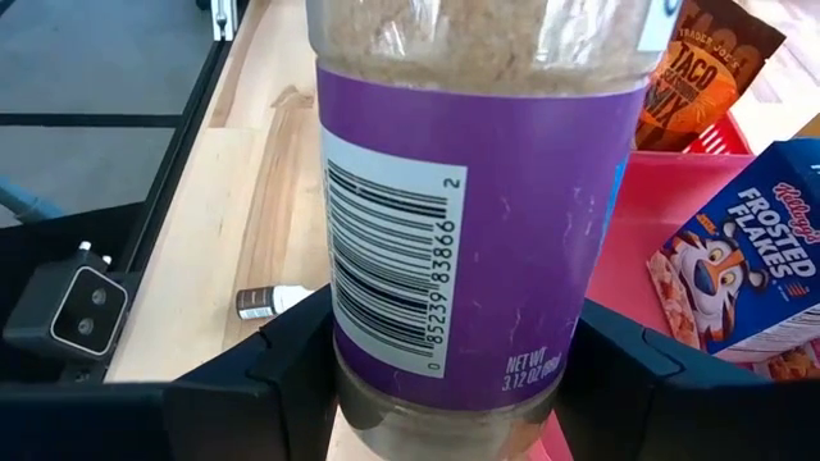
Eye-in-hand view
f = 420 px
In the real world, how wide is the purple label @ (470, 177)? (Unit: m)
0.041
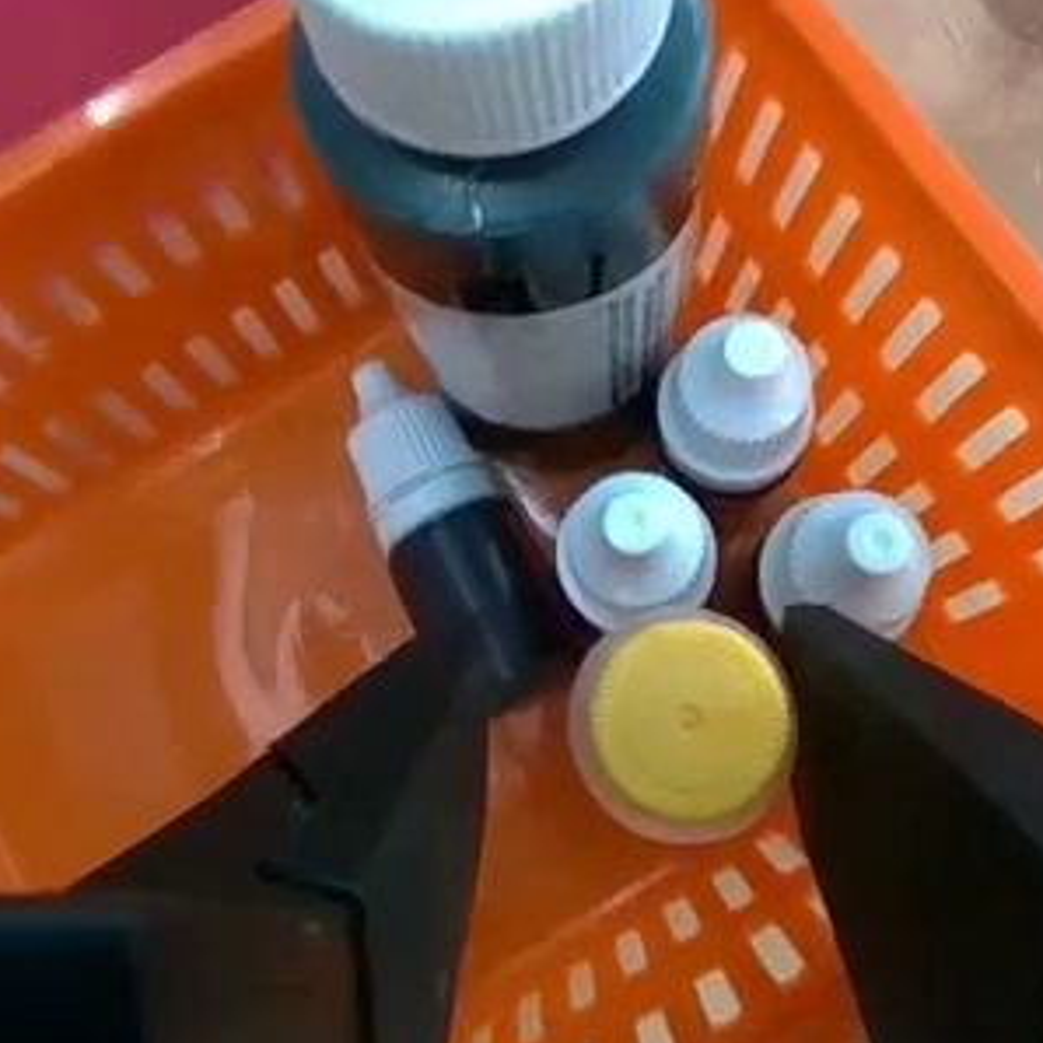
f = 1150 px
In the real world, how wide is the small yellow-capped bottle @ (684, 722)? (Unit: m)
0.017
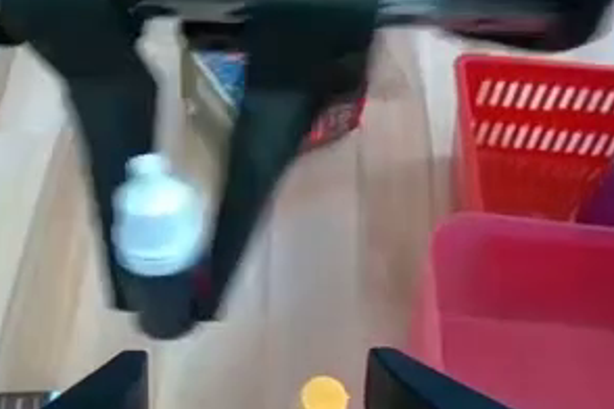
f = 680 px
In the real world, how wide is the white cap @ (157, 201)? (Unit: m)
0.018
